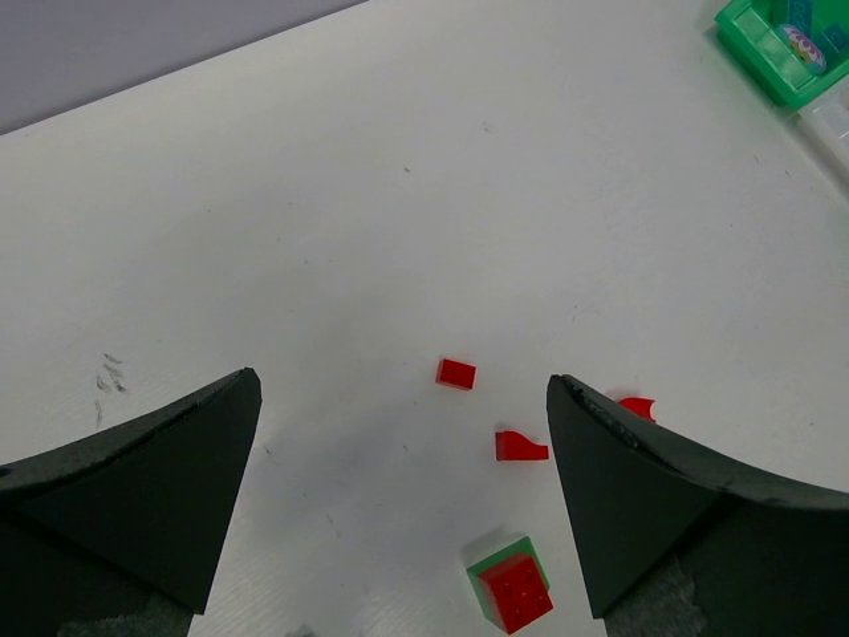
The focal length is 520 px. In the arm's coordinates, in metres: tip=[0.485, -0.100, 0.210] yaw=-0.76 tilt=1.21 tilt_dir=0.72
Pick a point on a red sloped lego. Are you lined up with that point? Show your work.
Red sloped lego: at (520, 445)
Spot straight below the gripper: (345, 441)
Offset right in the image ≈ 0.115 m
Offset up in the image ≈ 0.001 m
Image right, in the arm's axes = (cos(yaw), sin(yaw)) = (cos(-0.76), sin(-0.76)) = (0.725, -0.689)
Image up, in the arm's axes = (-sin(yaw), cos(yaw)) = (0.689, 0.725)
Move = offset right · image right + offset up · image up = 0.115 · (0.725, -0.689) + 0.001 · (0.689, 0.725) = (0.084, -0.079) m
Goal = tip + move = (0.485, -0.100) + (0.084, -0.079) = (0.569, -0.179) m
Length of the move = √(0.084² + (-0.079)²) = 0.115 m
Lined up (within 0.02 m)? 0.115 ≥ 0.02, so no
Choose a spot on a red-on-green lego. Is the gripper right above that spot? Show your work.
Red-on-green lego: at (511, 584)
Spot straight below the gripper: (345, 441)
Offset right in the image ≈ 0.096 m
Offset up in the image ≈ -0.080 m
Image right, in the arm's axes = (cos(yaw), sin(yaw)) = (cos(-0.76), sin(-0.76)) = (0.725, -0.689)
Image up, in the arm's axes = (-sin(yaw), cos(yaw)) = (0.689, 0.725)
Move = offset right · image right + offset up · image up = 0.096 · (0.725, -0.689) + (-0.080) · (0.689, 0.725) = (0.014, -0.124) m
Goal = tip + move = (0.485, -0.100) + (0.014, -0.124) = (0.499, -0.224) m
Length of the move = √(0.014² + (-0.124)²) = 0.125 m
Lined up (within 0.02 m)? 0.125 ≥ 0.02, so no
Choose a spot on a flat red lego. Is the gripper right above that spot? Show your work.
Flat red lego: at (457, 372)
Spot straight below the gripper: (345, 441)
Offset right in the image ≈ 0.071 m
Offset up in the image ≈ 0.048 m
Image right, in the arm's axes = (cos(yaw), sin(yaw)) = (cos(-0.76), sin(-0.76)) = (0.725, -0.689)
Image up, in the arm's axes = (-sin(yaw), cos(yaw)) = (0.689, 0.725)
Move = offset right · image right + offset up · image up = 0.071 · (0.725, -0.689) + 0.048 · (0.689, 0.725) = (0.085, -0.014) m
Goal = tip + move = (0.485, -0.100) + (0.085, -0.014) = (0.570, -0.114) m
Length of the move = √(0.085² + (-0.014)²) = 0.086 m
Lined up (within 0.02 m)? 0.086 ≥ 0.02, so no
